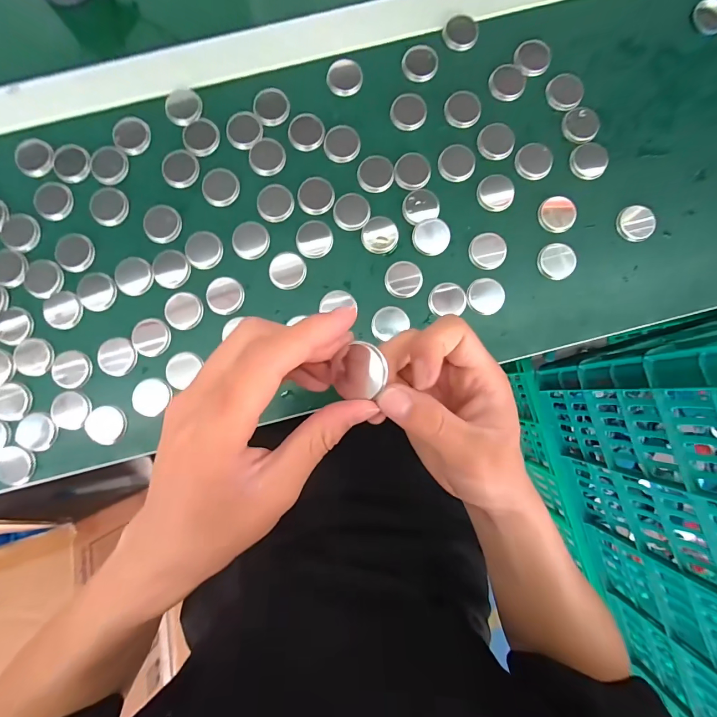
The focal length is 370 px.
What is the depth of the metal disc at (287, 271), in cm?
31.0
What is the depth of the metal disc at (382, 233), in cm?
31.0
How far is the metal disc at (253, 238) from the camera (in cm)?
31.0
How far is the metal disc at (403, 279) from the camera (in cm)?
30.8
